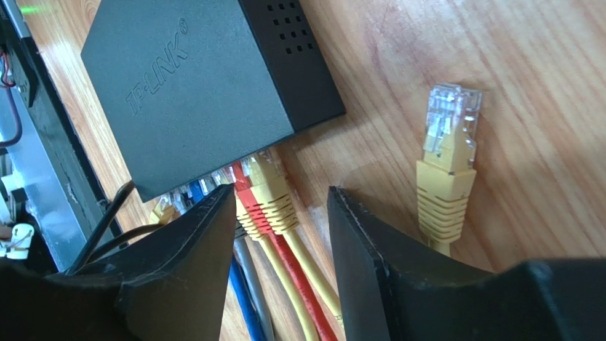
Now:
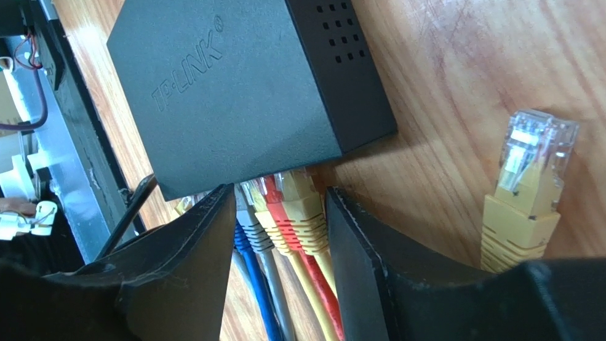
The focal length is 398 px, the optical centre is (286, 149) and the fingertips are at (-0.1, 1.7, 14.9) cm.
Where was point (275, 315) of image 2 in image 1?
[253, 304]
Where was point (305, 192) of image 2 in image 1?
[270, 175]
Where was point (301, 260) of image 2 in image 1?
[271, 242]
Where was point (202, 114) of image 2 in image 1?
[172, 112]
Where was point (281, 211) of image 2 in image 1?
[250, 196]
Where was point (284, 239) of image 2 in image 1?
[255, 224]
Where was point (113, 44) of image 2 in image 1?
[87, 54]
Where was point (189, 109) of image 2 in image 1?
[161, 109]
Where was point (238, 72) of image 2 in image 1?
[203, 69]
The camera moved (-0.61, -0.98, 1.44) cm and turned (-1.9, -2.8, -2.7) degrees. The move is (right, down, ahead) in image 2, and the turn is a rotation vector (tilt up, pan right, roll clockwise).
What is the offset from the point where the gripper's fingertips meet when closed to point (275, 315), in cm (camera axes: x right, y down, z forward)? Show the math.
In image 1: (253, 304)
Lens distortion: small
Corrected for the turn = (253, 304) rotated by (1.9, 2.8, 2.7) degrees = (266, 287)
Disparity in y = 287 − 315 = -28 px
Pixels from centre = 287 − 149 = 138 px
Depth = (focal length × move down − pixels from centre × move ahead) ÷ disparity = (398 × (-0.98) − 138 × 1.44) ÷ (-28) = (-390.04 − 198.72) ÷ (-28) = -588.76 ÷ (-28) = 21.0 cm
Right of the camera = (x − centre x) × depth ÷ focal length = (275 − 286) × 21.0 ÷ 398 = -0.6 cm
Down from the camera = (y − centre y) × depth ÷ focal length = (315 − 149) × 21.0 ÷ 398 = 8.8 cm
From the fingertips = (right, down, depth) − fingertips = (-0.6, 8.8, 21.0) − (-0.1, 1.7, 14.9) = (-0.5, 7.1, 6.1) cm
Would closing now pinch that exact spot? no
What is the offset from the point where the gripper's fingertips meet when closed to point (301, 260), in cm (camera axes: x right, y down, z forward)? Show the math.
In image 1: (271, 242)
Lens distortion: small
Corrected for the turn = (271, 242) rotated by (1.9, 2.8, 2.7) degrees = (286, 228)
Disparity in y = 228 − 260 = -32 px
Pixels from centre = 228 − 149 = 79 px
Depth = (focal length × move down − pixels from centre × move ahead) ÷ disparity = (398 × (-0.98) − 79 × 1.44) ÷ (-32) = (-390.04 − 113.76) ÷ (-32) = -503.8 ÷ (-32) = 15.7 cm
Right of the camera = (x − centre x) × depth ÷ focal length = (301 − 286) × 15.7 ÷ 398 = 0.6 cm
Down from the camera = (y − centre y) × depth ÷ focal length = (260 − 149) × 15.7 ÷ 398 = 4.4 cm
From the fingertips = (right, down, depth) − fingertips = (0.6, 4.4, 15.7) − (-0.1, 1.7, 14.9) = (0.7, 2.7, 0.8) cm
Would closing now pinch that exact spot? no
